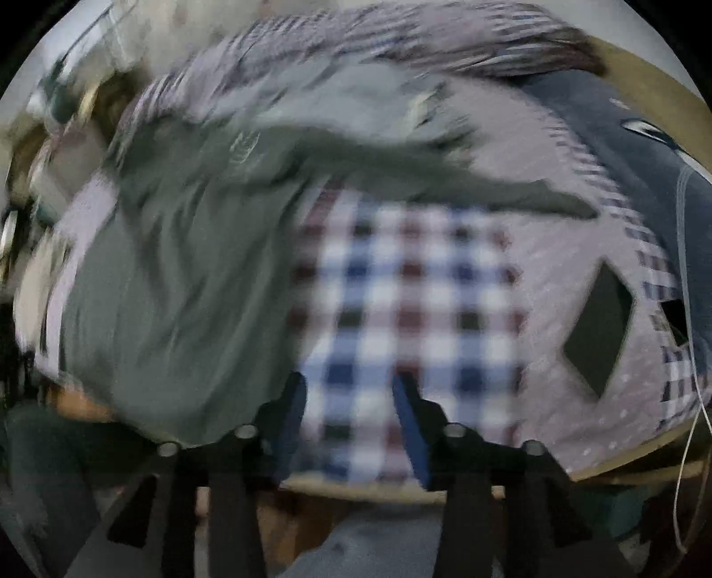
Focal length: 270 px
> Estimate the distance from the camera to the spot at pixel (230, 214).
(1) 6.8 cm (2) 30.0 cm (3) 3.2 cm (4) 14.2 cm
(2)
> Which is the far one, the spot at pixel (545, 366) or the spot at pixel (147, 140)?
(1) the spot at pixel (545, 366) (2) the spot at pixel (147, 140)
(2)
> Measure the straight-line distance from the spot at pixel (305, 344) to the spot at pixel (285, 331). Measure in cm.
2.3 cm.
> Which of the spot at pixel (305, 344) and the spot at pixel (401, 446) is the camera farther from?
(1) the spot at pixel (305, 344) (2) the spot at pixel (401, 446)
(1)
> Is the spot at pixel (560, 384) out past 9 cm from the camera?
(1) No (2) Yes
(2)
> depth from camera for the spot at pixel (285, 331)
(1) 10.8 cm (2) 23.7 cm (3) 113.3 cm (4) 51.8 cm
(2)
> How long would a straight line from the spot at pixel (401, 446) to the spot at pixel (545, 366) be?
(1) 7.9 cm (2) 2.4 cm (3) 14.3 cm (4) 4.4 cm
(3)
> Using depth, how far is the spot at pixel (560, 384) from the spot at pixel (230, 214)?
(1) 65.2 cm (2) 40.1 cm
(2)
